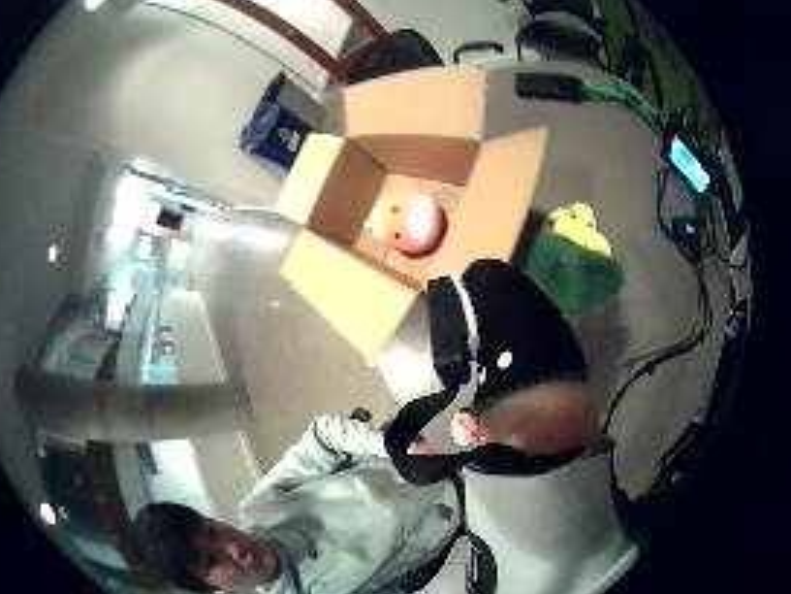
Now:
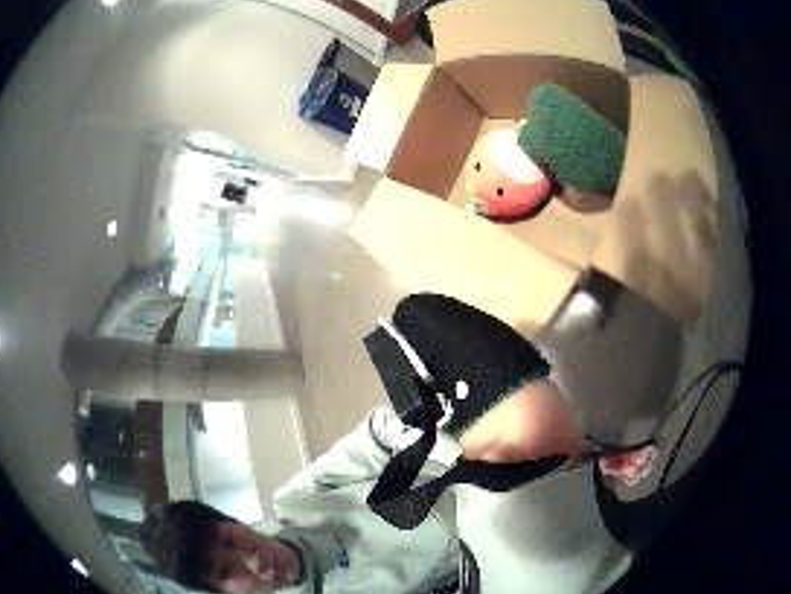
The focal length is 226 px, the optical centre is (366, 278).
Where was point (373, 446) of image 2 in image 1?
[321, 450]
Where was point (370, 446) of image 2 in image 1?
[318, 450]
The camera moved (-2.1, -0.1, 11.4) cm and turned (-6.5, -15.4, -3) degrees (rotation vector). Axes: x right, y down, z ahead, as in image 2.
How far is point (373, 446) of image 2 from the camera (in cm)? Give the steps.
In image 1: (321, 450)
Lens distortion: too large to triangulate
Depth ≈ 47.4 cm
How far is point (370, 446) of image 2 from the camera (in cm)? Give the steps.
In image 1: (318, 450)
Lens distortion: too large to triangulate
Depth ≈ 47.6 cm
